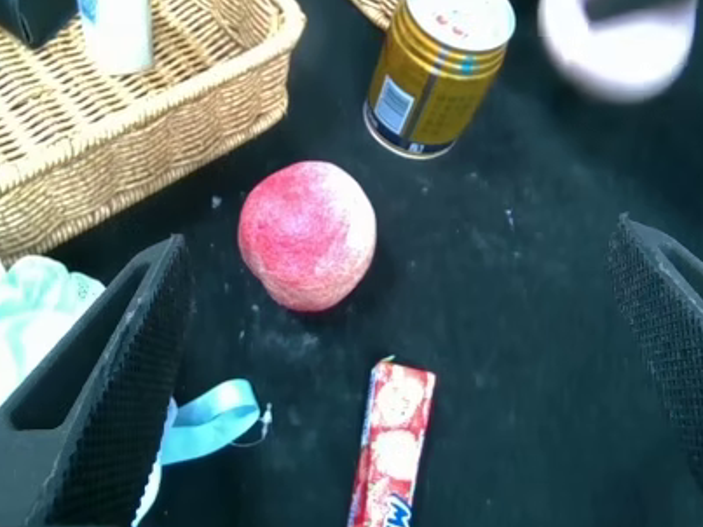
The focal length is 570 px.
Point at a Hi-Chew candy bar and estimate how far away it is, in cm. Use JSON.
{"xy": [402, 386], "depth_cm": 27.4}
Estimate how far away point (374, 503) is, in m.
0.249
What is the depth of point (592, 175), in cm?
38.1
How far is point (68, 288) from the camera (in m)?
0.220
